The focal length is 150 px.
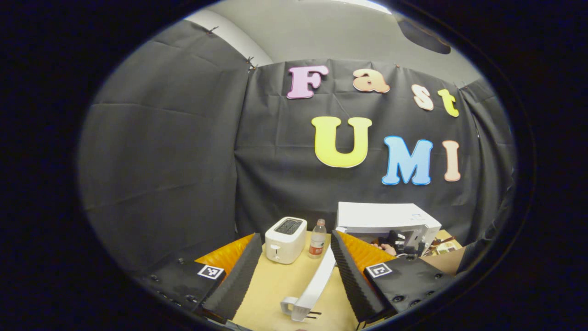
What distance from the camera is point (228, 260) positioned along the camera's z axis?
0.270 ft

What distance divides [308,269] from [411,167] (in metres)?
0.84

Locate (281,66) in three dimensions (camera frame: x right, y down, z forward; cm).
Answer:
(-10.1, -87.3, 85.9)

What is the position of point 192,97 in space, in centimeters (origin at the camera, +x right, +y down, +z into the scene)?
(-51.7, -40.8, 52.3)

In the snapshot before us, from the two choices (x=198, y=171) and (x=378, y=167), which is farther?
(x=378, y=167)

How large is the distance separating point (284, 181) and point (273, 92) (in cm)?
69.4

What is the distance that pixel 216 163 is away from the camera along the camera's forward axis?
73.6cm

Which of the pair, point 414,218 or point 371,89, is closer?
point 414,218

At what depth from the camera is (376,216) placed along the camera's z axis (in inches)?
19.42

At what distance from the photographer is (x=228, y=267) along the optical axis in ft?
0.24

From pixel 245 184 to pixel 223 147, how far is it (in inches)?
12.12

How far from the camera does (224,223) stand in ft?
2.57

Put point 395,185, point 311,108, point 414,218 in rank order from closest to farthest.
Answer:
point 414,218 < point 395,185 < point 311,108

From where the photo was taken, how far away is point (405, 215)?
464mm

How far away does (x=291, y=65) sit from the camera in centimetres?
85.9

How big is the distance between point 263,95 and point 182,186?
0.83 metres

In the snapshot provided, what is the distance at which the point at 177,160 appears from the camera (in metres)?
0.51
